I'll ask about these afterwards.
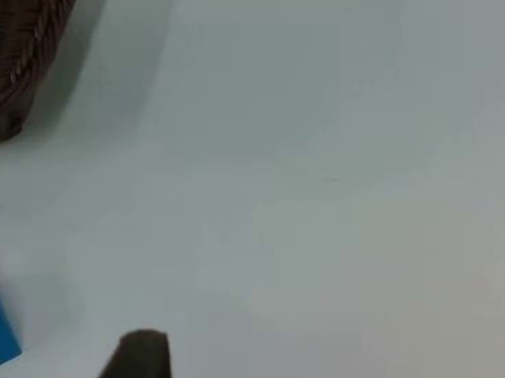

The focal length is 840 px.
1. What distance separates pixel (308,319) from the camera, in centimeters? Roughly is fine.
43 centimetres.
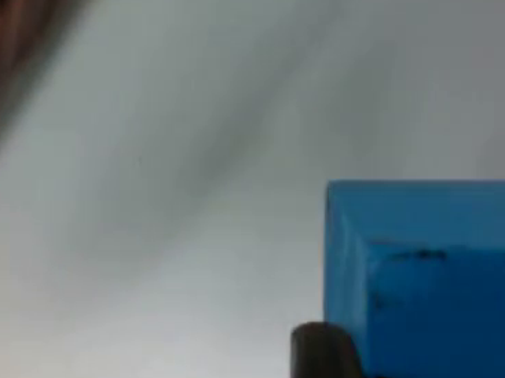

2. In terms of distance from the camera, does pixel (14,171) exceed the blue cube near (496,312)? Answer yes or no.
Yes.
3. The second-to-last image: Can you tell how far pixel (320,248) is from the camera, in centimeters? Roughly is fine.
46 centimetres.
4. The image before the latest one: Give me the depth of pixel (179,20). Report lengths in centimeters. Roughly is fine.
58 centimetres.
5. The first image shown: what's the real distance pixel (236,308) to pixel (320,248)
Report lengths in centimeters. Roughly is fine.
6 centimetres.
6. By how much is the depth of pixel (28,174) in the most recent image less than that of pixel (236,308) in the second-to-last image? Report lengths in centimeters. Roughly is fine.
25 centimetres.
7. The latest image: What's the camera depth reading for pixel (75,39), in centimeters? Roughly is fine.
19 centimetres.
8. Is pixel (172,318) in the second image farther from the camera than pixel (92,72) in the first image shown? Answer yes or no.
No.
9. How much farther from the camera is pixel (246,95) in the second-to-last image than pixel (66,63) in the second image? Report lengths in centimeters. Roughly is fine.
34 centimetres.
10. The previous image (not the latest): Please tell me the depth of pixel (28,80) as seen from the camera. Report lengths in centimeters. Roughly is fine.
47 centimetres.
